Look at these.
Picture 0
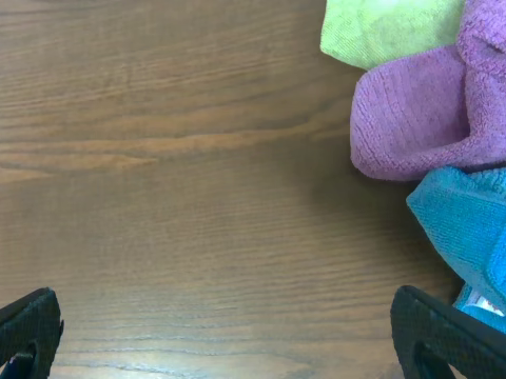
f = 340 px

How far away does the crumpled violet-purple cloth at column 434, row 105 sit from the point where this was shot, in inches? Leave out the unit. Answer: 11.2
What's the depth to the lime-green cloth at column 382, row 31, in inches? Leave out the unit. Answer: 11.8
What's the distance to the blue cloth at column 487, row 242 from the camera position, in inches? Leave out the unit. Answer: 8.0
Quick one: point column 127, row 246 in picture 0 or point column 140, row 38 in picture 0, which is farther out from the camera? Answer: point column 140, row 38 in picture 0
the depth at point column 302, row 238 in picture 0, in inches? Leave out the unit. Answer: 11.0
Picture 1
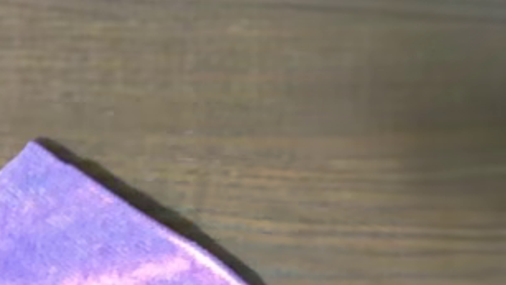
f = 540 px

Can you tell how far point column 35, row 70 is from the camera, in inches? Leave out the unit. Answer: 11.3
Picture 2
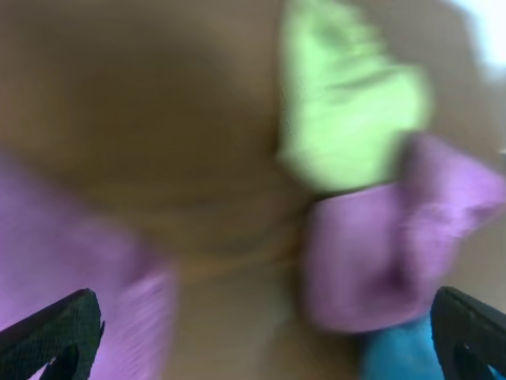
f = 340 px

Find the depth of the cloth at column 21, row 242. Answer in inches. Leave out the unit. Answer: 6.3
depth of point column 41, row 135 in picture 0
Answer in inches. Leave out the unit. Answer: 12.8
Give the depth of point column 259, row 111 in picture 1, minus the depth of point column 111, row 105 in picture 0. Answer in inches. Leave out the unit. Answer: -2.6
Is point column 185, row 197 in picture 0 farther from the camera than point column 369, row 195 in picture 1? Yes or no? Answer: yes
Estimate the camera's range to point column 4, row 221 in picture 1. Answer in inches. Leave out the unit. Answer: 10.2
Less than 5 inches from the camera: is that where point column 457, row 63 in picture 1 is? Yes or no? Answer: no
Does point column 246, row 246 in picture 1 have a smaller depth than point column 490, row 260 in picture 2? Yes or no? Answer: yes
